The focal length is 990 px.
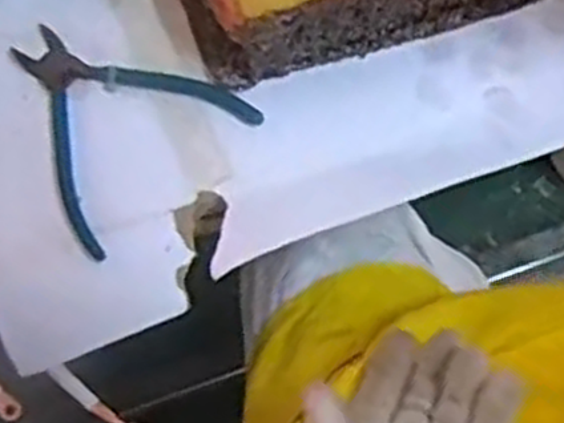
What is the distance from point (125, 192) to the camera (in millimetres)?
573

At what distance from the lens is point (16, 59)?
0.613m

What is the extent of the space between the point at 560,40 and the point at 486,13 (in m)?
0.047

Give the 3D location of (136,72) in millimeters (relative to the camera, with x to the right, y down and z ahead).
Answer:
(-86, -82, 601)

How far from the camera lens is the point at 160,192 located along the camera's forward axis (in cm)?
57.2

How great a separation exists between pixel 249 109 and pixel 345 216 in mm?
84

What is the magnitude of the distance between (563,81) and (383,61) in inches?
4.21

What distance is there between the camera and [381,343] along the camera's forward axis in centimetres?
52.1

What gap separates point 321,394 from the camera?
0.500 meters

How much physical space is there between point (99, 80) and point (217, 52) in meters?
0.073

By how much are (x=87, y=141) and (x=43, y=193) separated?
0.131ft

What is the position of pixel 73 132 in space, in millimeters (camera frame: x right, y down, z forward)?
(-121, -46, 593)

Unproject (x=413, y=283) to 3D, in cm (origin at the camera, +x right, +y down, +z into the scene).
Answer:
(8.5, 4.7, 63.0)

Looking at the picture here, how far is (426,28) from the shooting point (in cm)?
59.3

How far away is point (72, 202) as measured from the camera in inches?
22.58

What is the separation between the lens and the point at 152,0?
61.5cm

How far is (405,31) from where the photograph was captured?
59.3 centimetres
